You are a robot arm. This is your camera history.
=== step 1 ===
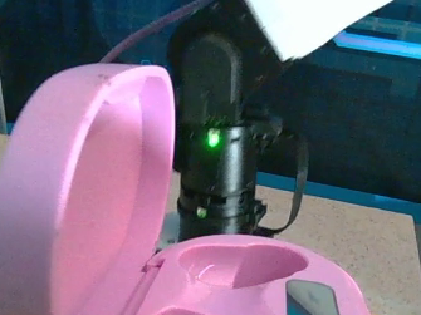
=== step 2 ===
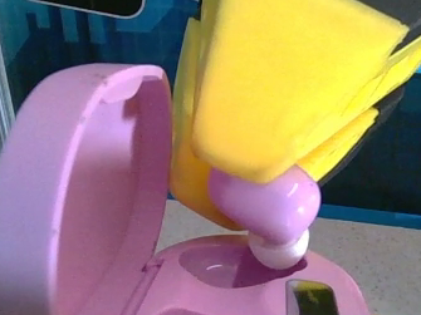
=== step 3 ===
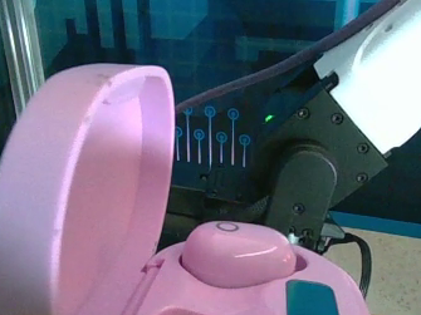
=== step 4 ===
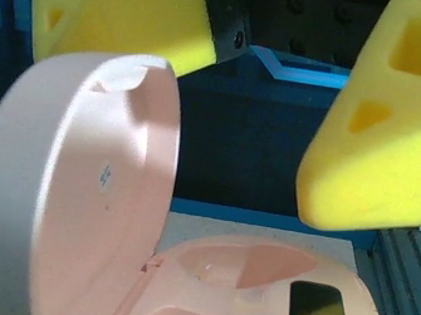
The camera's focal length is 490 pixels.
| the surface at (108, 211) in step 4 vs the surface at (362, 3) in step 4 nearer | the surface at (108, 211) in step 4 |
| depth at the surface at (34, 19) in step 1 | 74.4 cm |
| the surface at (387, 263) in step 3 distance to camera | 58.9 cm |
